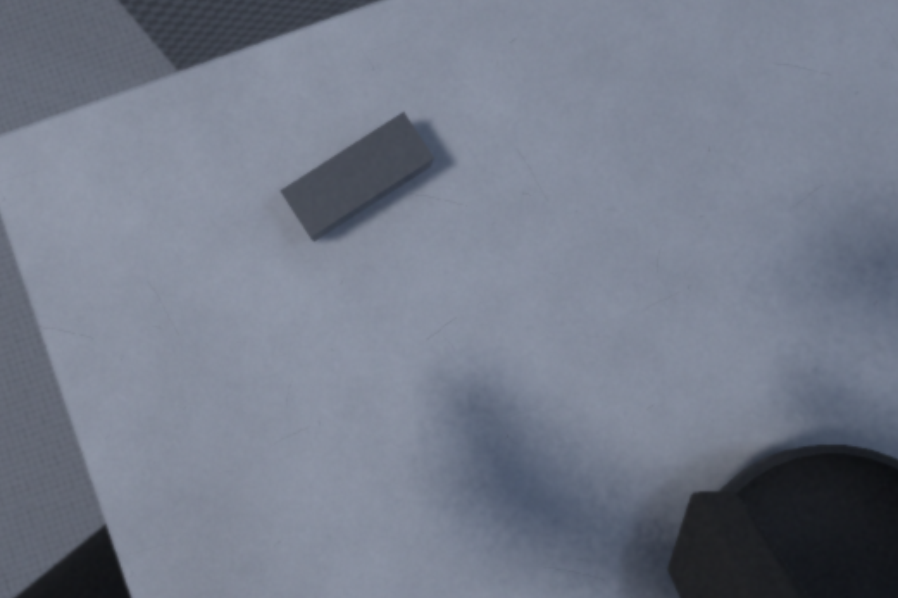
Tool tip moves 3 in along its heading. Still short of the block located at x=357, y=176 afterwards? yes
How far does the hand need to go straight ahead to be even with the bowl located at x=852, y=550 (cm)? 10.1 cm
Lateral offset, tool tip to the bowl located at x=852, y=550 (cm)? 19.1 cm right
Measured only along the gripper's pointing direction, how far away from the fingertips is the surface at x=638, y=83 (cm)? 20.1 cm
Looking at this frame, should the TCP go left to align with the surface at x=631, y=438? no
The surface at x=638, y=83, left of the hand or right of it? right
